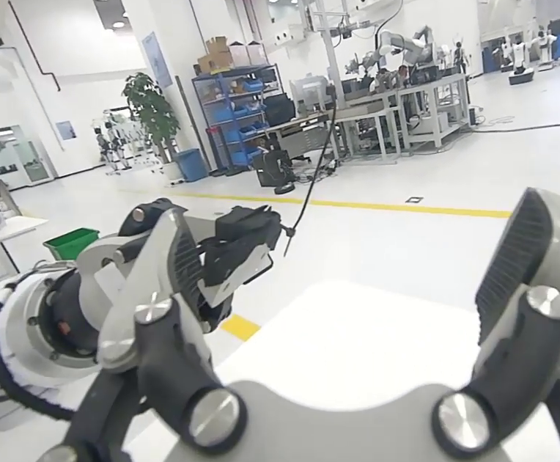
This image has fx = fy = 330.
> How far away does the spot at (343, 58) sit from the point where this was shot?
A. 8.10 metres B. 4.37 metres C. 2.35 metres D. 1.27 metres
B
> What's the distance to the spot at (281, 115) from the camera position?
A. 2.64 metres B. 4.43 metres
B
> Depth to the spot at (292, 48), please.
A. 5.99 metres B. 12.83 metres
A
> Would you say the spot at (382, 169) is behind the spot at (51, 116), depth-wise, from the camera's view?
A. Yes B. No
B
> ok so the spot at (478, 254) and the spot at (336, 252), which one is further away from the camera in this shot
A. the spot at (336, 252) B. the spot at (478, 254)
A
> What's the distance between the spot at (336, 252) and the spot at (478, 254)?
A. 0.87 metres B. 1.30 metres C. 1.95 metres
A
